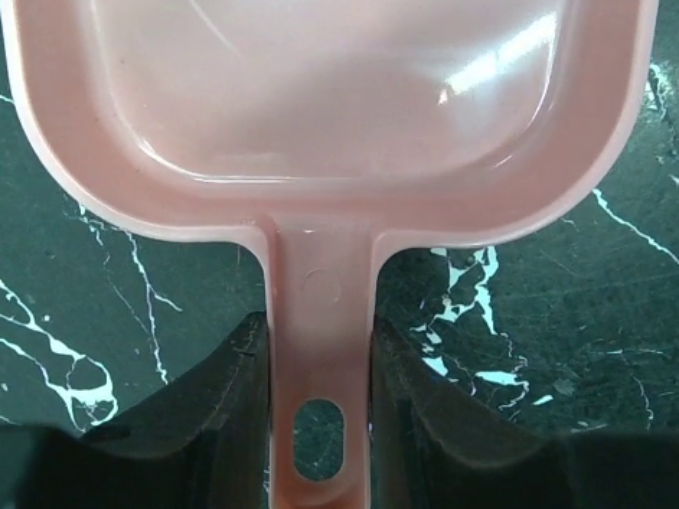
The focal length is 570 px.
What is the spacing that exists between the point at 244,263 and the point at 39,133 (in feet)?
0.231

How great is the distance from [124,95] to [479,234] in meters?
0.100

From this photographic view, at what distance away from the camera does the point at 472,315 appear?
0.174 metres

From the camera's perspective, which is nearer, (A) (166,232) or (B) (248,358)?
(B) (248,358)

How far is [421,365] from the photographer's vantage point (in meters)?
0.106

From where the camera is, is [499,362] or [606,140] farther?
[499,362]

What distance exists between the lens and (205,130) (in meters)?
0.154

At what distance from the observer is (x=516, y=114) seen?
0.490 ft

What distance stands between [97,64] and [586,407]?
17.7 cm

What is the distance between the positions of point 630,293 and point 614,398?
3.7cm

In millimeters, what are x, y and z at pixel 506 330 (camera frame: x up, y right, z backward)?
(-24, 51, -175)

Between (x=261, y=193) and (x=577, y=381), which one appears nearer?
(x=261, y=193)

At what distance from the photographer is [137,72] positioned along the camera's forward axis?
14.9 centimetres

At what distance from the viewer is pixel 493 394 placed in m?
0.184

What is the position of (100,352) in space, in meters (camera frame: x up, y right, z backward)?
(-0.035, -0.084, -0.196)

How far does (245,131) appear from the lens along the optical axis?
0.505 ft

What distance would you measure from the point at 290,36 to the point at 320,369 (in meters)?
0.085

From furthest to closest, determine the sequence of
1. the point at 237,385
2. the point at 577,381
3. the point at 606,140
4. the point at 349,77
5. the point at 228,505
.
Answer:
the point at 577,381 > the point at 349,77 > the point at 606,140 > the point at 237,385 > the point at 228,505

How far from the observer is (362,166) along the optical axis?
15.6cm

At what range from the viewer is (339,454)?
0.200 metres

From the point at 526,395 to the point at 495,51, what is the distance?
0.107m

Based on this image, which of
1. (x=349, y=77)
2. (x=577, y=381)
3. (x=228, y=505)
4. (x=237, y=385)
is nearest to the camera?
(x=228, y=505)

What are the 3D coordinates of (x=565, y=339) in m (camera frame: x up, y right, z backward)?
(-0.026, 0.069, -0.173)
